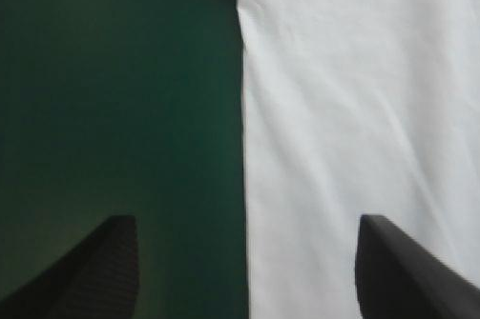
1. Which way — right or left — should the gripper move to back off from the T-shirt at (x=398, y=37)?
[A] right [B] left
[B]
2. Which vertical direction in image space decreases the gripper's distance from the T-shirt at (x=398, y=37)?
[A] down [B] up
[B]
